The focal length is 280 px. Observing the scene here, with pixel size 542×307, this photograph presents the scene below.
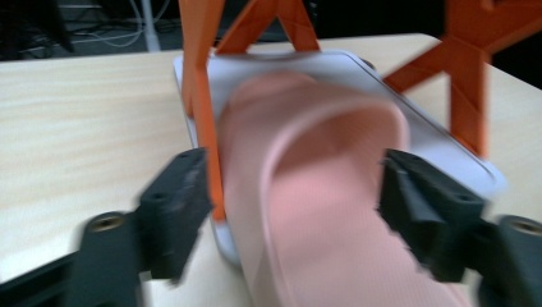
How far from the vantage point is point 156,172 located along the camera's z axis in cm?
20.6

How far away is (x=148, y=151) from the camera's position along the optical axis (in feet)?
0.721

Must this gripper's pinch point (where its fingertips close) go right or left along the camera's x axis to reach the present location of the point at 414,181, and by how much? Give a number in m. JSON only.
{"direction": "right", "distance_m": 0.034}

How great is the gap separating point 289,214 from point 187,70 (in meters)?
0.114

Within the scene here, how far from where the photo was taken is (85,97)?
0.845 ft

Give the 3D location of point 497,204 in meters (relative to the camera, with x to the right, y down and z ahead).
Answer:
(0.188, 0.042, 0.228)

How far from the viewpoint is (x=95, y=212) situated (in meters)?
0.176

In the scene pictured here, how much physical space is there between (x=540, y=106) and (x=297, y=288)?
43.1cm

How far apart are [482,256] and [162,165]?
0.647 ft

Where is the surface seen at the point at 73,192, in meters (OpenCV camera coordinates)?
(-0.132, 0.026, 0.184)

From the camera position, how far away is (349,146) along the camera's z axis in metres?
0.197

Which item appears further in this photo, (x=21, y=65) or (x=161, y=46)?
(x=161, y=46)

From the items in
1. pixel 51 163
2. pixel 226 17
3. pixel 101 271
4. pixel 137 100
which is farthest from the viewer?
pixel 226 17

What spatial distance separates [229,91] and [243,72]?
0.144 ft

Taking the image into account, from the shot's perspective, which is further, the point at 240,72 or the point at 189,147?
the point at 240,72

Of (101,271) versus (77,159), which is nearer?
(101,271)

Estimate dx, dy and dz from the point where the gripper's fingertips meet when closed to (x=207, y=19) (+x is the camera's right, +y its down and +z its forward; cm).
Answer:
(-3.7, -6.6, 0.7)

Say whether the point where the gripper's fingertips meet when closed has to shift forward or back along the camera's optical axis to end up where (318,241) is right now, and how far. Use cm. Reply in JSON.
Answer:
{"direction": "forward", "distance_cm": 6.0}

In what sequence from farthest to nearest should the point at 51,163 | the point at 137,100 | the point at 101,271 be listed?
1. the point at 137,100
2. the point at 51,163
3. the point at 101,271

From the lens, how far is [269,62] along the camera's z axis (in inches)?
13.24

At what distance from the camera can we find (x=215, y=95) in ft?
0.889

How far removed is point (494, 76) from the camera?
1.408 feet

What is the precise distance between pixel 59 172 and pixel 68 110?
75mm

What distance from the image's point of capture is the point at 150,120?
24.6 centimetres

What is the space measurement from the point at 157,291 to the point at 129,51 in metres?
1.730

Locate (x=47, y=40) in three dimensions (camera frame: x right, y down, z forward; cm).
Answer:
(-105.7, -53.7, 130.5)

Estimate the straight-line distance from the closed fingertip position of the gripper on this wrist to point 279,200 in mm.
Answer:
74
